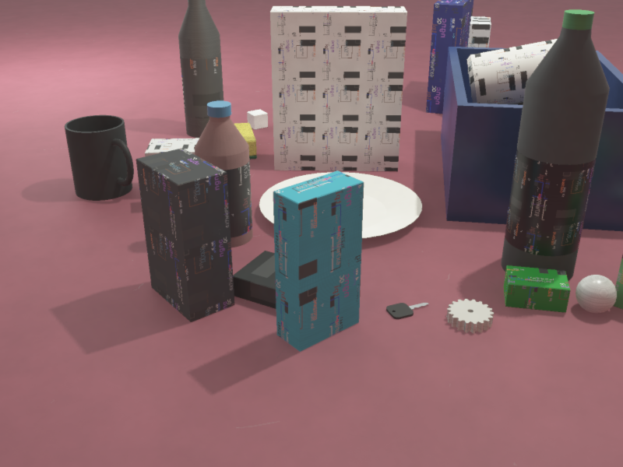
the spot at pixel (100, 119) or the box located at (187, 232) in front:
box located at (187, 232)
d(the ball located at (596, 293), the box located at (187, 232)) (centimeters):
44.6
depth reading for the spot at pixel (395, 73) (centimeters):
109.3
distance from camera to the spot at pixel (448, 117) (centimeters):
110.0
greater camera distance (the block located at (258, 119), the ball located at (596, 293)):
block
